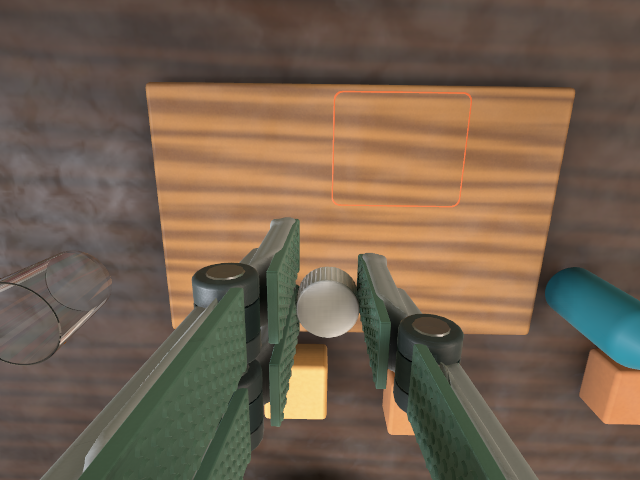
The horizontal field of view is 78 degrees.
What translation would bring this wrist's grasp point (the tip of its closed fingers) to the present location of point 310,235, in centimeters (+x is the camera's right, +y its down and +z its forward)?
(-1.3, -3.0, 23.0)

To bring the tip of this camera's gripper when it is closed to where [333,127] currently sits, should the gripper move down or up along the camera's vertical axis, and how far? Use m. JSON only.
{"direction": "up", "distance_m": 0.132}

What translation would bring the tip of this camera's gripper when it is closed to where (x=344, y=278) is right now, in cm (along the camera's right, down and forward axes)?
(0.8, -0.7, 1.2)

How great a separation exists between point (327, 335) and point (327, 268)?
0.032 meters

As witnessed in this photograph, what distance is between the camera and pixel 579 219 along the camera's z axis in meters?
0.419

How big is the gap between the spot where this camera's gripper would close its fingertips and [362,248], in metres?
0.238

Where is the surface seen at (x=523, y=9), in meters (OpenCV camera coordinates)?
(0.187, -0.212, 0.361)

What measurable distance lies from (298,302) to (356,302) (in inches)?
1.05

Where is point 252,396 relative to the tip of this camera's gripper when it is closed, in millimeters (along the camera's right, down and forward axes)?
(-25, 24, -49)

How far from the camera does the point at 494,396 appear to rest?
0.488m

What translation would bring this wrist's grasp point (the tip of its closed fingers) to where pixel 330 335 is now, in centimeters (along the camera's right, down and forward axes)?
(0.1, 2.0, 1.2)

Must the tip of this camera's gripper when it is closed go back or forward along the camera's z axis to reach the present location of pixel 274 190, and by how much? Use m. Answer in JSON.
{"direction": "forward", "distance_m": 0.217}

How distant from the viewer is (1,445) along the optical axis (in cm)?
51.8

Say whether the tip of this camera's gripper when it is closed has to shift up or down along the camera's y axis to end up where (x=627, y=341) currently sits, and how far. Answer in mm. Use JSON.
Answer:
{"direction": "down", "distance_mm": 60}

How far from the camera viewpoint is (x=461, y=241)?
0.405 meters

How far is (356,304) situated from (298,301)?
2.7cm

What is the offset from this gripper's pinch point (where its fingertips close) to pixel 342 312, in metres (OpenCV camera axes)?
(0.007, 0.008, 0.008)

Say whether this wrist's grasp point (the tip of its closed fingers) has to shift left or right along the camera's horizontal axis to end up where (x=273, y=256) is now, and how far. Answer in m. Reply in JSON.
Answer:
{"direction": "left", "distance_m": 0.020}

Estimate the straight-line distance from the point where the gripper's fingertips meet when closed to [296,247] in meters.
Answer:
0.027

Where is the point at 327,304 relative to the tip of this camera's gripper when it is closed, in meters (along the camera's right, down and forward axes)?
(0.000, 0.004, 0.007)
